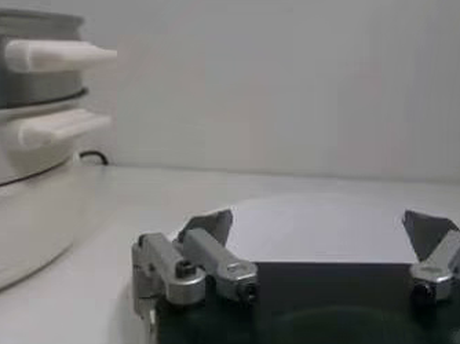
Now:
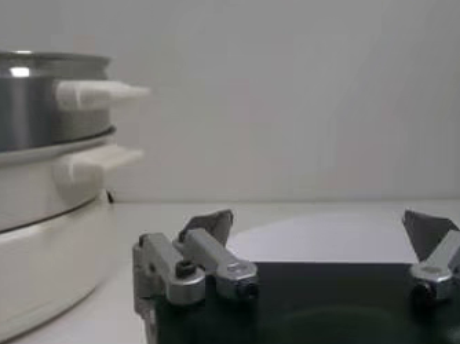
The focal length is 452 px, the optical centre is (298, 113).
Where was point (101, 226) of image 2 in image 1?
[68, 191]
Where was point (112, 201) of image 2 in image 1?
[106, 161]
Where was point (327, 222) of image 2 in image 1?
[312, 202]
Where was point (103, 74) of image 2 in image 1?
[76, 35]
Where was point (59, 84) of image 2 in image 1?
[9, 43]
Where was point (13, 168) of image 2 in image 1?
out of view
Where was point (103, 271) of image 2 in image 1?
[68, 239]
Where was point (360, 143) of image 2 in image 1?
[362, 119]
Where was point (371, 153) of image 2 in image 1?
[373, 130]
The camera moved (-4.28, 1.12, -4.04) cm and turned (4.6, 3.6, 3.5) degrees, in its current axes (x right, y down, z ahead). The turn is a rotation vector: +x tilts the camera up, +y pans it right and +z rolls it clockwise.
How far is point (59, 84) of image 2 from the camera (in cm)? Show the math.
In image 1: (9, 43)
Lens distortion: small
Corrected for the turn = (9, 43) rotated by (-4.6, -3.6, -3.5) degrees = (-33, 97)
Shift in x = -33 − 59 = -92 px
Pixels from centre = -33 − 298 = -331 px
Depth = (focal length × move right − pixels from centre × move ahead) / shift = (452 × (-4.28) − (-331) × (-4.04)) / (-92) = (-1934.56 − 1337.24) / (-92) = -3271.8 / (-92) = 35.6 cm
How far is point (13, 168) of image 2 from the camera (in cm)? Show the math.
In image 1: out of view, so can't triangulate
Depth ≈ 33.0 cm
